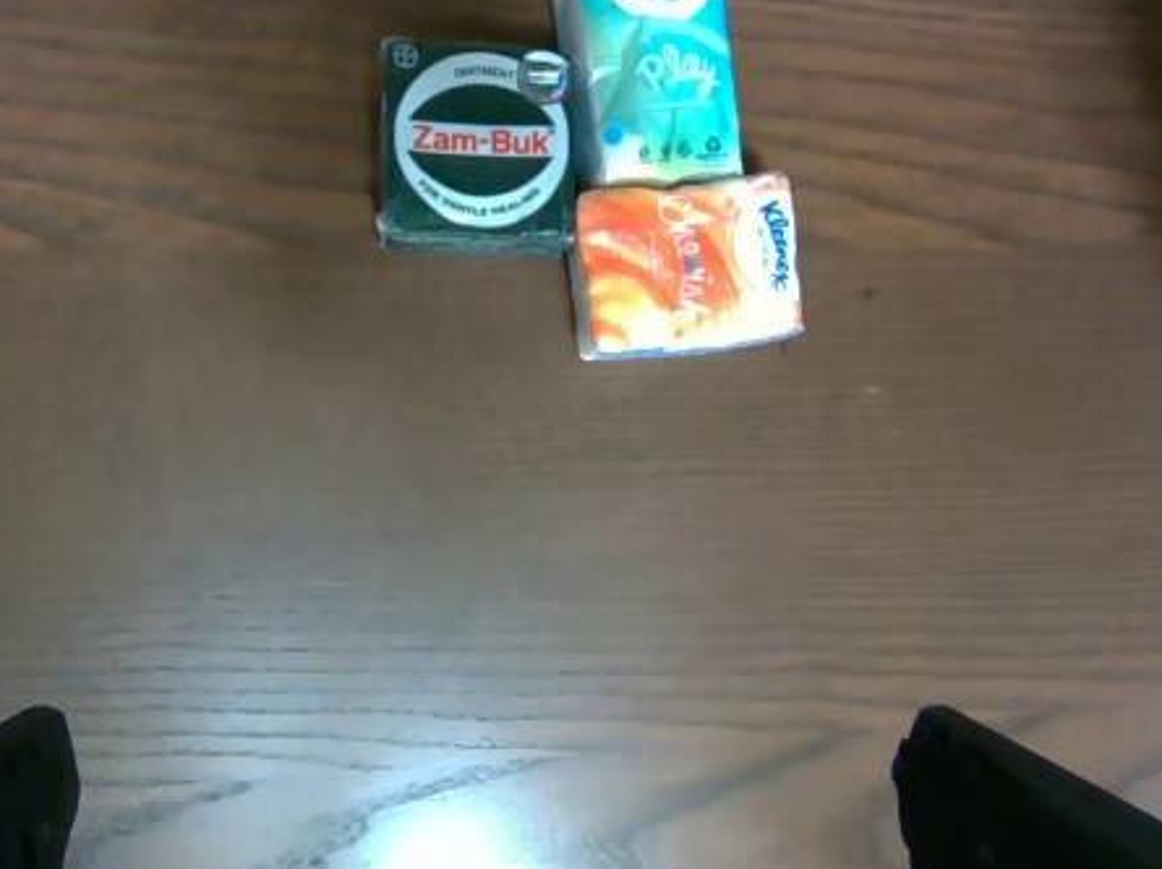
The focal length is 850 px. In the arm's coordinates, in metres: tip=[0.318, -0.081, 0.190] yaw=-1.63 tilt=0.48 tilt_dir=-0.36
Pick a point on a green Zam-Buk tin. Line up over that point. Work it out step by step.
Green Zam-Buk tin: at (479, 160)
Going straight down, the gripper lands at: (389, 554)
Offset right in the image ≈ 0.025 m
Offset up in the image ≈ 0.128 m
Image right, in the arm's axes = (cos(yaw), sin(yaw)) = (cos(-1.63), sin(-1.63)) = (-0.059, -0.998)
Image up, in the arm's axes = (-sin(yaw), cos(yaw)) = (0.998, -0.059)
Move = offset right × image right + offset up × image up = 0.025 × (-0.059, -0.998) + 0.128 × (0.998, -0.059) = (0.126, -0.033) m
Target = tip + move = (0.318, -0.081) + (0.126, -0.033) = (0.444, -0.114) m
Distance to move = √(0.126² + (-0.033)²) = 0.130 m
Already lined up (within 0.02 m)? 0.130 ≥ 0.02, so no
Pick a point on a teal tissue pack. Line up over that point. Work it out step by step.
Teal tissue pack: at (641, 35)
Going straight down, the gripper lands at: (389, 554)
Offset right in the image ≈ 0.076 m
Offset up in the image ≈ 0.169 m
Image right, in the arm's axes = (cos(yaw), sin(yaw)) = (cos(-1.63), sin(-1.63)) = (-0.059, -0.998)
Image up, in the arm's axes = (-sin(yaw), cos(yaw)) = (0.998, -0.059)
Move = offset right × image right + offset up × image up = 0.076 × (-0.059, -0.998) + 0.169 × (0.998, -0.059) = (0.164, -0.086) m
Target = tip + move = (0.318, -0.081) + (0.164, -0.086) = (0.482, -0.167) m
Distance to move = √(0.164² + (-0.086)²) = 0.185 m
Already lined up (within 0.02 m)? 0.185 ≥ 0.02, so no
